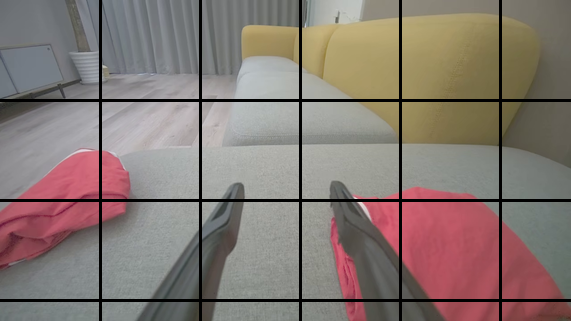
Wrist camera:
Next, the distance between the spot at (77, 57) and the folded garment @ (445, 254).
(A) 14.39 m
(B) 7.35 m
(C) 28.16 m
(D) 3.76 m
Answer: (D)
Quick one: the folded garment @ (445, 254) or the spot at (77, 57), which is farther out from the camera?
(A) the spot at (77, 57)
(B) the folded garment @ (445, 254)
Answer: (A)
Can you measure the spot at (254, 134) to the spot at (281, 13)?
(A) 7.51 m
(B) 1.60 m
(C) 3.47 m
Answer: (C)
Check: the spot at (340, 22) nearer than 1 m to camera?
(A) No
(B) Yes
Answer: (A)
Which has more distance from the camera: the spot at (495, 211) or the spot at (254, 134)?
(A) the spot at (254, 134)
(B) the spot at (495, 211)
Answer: (A)
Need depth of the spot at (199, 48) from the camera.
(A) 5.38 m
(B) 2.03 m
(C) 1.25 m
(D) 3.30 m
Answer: (D)
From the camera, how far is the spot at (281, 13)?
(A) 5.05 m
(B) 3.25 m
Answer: (B)
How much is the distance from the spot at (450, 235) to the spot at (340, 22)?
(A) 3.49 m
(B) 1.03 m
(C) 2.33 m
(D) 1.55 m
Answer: (C)
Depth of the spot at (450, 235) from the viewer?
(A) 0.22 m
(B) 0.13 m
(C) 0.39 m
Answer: (A)
